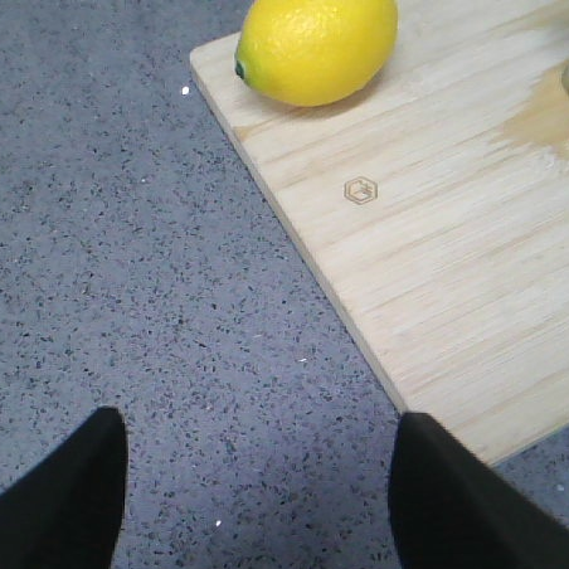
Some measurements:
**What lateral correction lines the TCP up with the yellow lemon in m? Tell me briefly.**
From here, 0.025m right.

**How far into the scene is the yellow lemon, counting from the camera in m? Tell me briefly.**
Maybe 0.293m.

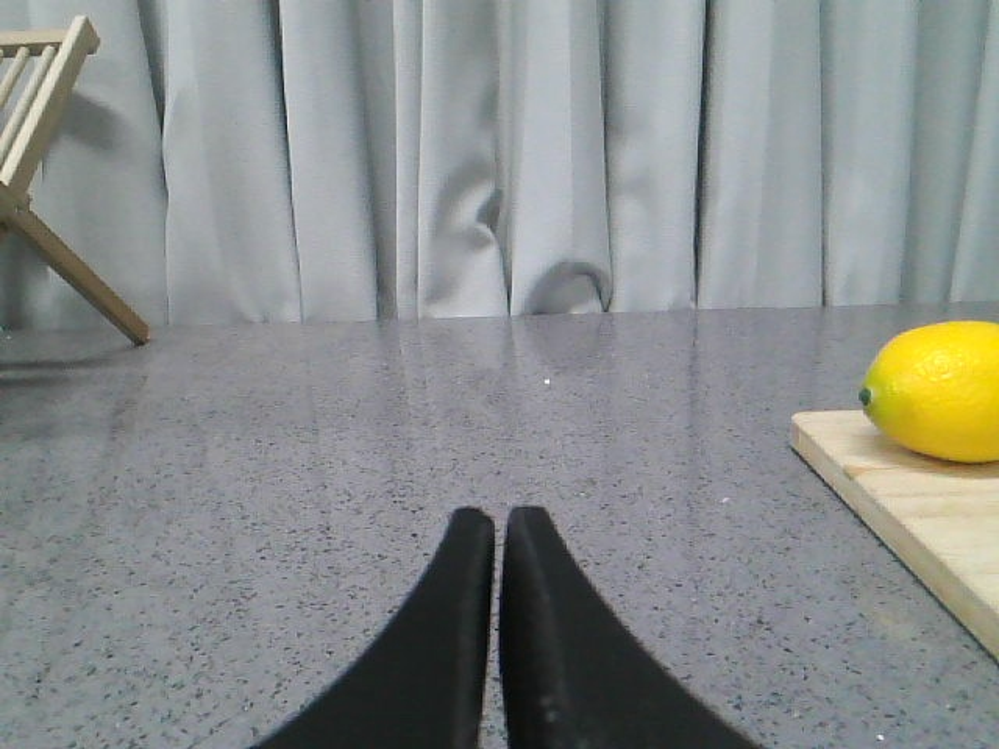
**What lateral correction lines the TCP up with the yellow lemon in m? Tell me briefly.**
From here, 0.189m right.

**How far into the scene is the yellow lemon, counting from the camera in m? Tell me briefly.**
Maybe 0.335m.

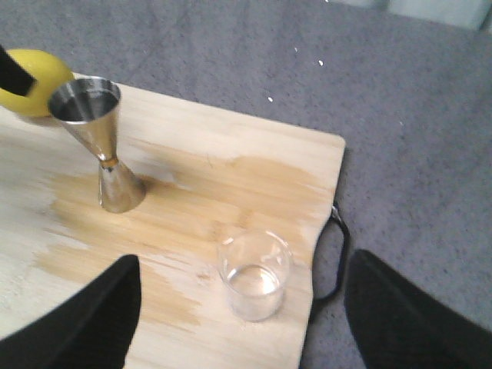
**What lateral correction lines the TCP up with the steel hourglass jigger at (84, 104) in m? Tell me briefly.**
From here, 0.111m left.

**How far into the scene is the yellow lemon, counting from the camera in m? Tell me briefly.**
Maybe 0.354m.

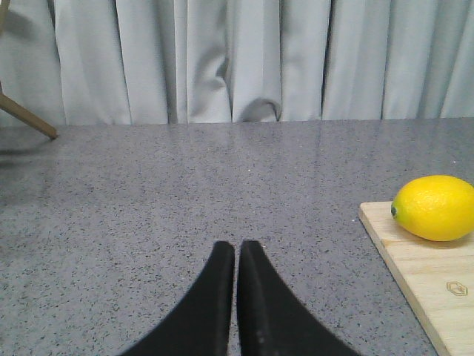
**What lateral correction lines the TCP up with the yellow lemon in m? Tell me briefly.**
From here, 0.188m right.

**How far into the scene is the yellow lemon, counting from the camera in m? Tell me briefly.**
Maybe 0.346m.

